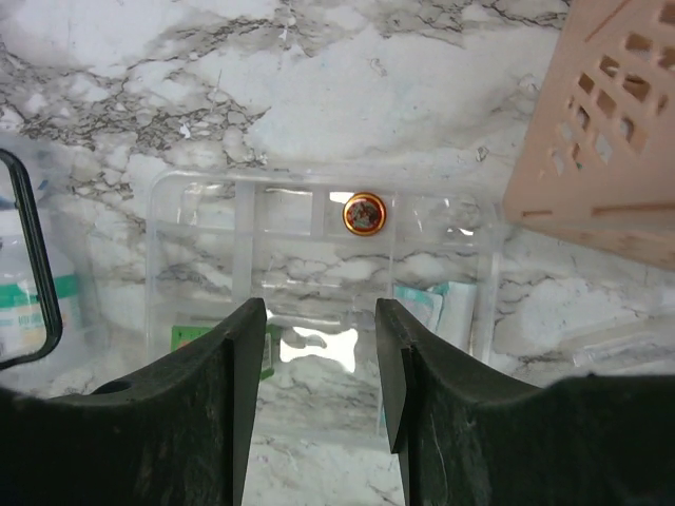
[request] Not the length, the width: how wide is the round tin? A rough figure will do. Spell it out.
[reply] Twenty-five millimetres.
[request] Between the black handle @ 26,206 and the round tin @ 364,213, what's the distance? A rough figure will do. Spell it out.
[reply] One hundred seventy-five millimetres.
